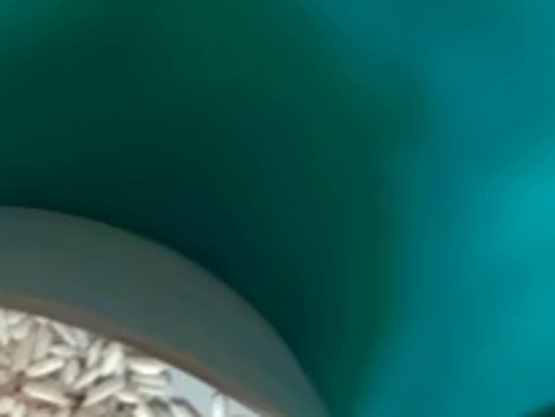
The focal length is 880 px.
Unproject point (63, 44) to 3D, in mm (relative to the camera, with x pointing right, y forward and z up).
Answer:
(-30, 123, 23)

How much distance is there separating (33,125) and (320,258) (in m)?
0.047

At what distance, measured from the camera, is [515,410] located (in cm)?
14.7

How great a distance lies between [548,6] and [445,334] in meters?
0.053

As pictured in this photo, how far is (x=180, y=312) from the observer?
114 millimetres

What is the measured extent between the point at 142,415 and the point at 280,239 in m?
0.033

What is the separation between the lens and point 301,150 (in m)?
0.129

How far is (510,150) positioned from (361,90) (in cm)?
2.4

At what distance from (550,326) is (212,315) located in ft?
0.187

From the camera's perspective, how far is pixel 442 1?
4.78 inches

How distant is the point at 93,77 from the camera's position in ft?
0.410

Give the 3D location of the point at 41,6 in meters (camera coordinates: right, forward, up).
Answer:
(-0.032, 0.121, 0.027)

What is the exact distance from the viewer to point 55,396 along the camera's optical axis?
0.427 ft

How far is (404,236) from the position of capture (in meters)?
0.135

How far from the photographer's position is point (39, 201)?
0.132 m

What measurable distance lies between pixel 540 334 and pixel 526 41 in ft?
0.158

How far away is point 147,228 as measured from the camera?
13.4 centimetres

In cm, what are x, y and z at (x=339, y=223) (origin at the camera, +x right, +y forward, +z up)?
(1.0, 13.4, -0.2)
